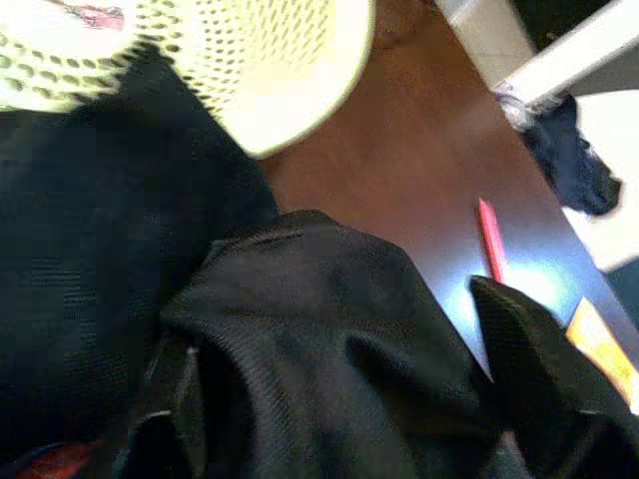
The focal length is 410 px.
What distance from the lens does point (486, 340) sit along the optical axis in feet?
0.334

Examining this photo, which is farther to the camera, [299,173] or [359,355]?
[299,173]

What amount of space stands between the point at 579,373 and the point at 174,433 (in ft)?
0.237

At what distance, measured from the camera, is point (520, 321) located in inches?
3.48

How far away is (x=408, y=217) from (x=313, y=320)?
0.221 metres

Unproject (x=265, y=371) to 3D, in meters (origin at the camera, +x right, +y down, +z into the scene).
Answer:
(-0.010, 0.025, 0.074)

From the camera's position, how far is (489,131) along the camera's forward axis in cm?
37.1

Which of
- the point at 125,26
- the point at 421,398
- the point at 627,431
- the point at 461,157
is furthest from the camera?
the point at 461,157

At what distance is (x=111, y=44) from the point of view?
0.234 meters

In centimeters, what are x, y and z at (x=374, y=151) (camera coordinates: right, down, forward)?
(4.1, -6.3, 30.0)

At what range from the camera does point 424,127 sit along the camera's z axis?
1.089 feet

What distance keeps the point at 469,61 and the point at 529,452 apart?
39.2 cm

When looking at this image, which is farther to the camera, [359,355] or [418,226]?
[418,226]

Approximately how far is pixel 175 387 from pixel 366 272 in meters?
0.061

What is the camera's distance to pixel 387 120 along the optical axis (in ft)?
1.032

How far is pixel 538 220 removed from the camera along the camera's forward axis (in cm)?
36.7

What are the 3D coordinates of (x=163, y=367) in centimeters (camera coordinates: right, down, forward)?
(-2.9, 2.5, 7.5)

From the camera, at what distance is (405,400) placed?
0.290 ft

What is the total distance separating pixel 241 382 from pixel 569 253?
0.388 m

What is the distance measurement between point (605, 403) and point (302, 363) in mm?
53

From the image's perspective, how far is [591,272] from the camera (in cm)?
38.0

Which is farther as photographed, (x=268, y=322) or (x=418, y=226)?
(x=418, y=226)

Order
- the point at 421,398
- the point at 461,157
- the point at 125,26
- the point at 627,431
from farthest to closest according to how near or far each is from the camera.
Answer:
1. the point at 461,157
2. the point at 125,26
3. the point at 421,398
4. the point at 627,431
